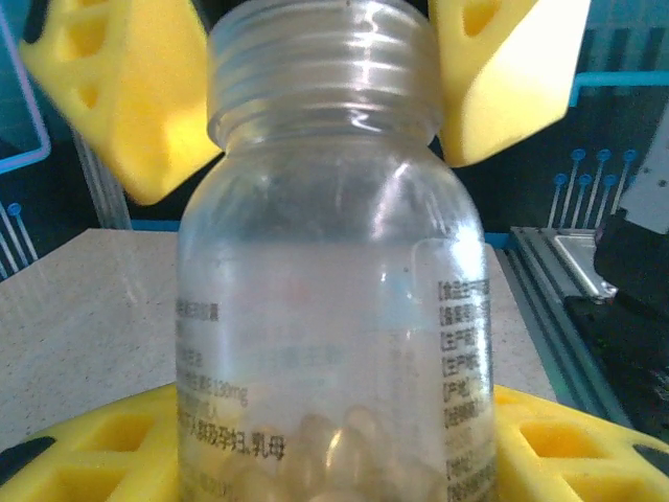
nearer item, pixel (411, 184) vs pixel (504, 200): pixel (411, 184)
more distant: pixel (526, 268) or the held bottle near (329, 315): pixel (526, 268)
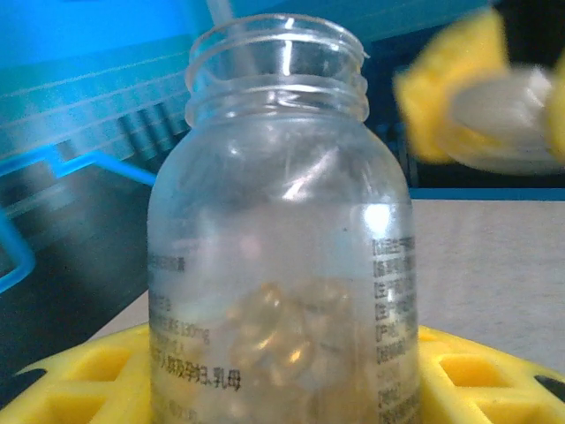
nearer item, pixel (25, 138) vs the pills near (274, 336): the pills near (274, 336)
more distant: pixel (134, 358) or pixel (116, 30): pixel (116, 30)
